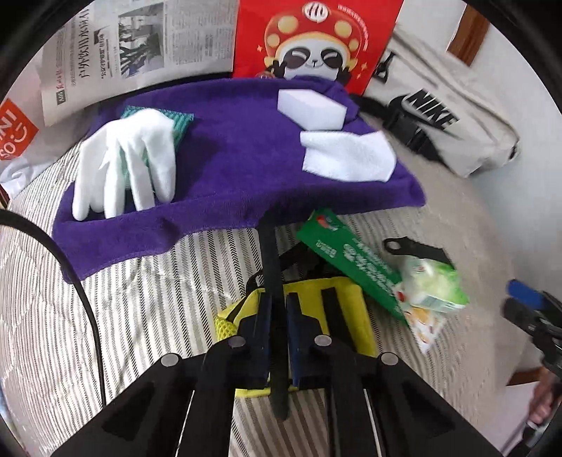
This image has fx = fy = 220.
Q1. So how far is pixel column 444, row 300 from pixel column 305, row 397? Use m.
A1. ~0.135 m

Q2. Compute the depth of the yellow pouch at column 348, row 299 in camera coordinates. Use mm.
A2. ~136 mm

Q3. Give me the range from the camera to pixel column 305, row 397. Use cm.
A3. ~12.3 cm

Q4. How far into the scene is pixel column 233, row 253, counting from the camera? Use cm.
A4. ~16.3 cm

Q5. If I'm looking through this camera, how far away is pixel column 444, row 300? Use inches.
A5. ~5.4 in

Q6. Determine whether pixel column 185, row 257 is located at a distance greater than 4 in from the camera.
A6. Yes

